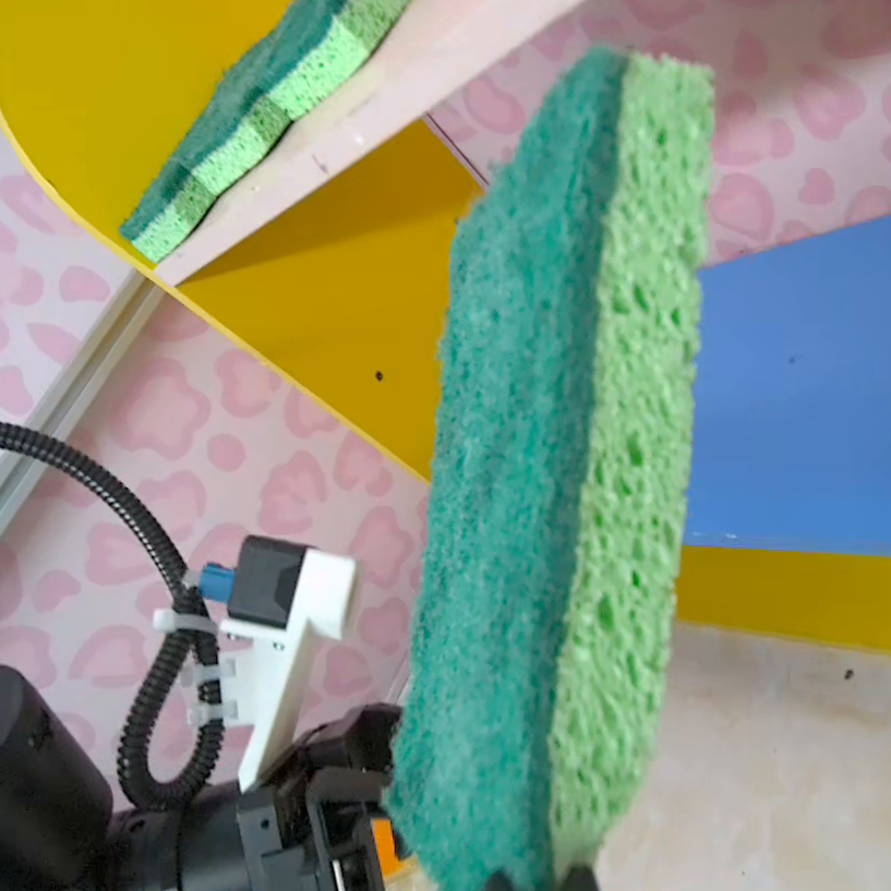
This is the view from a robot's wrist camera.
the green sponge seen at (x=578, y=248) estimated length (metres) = 0.10
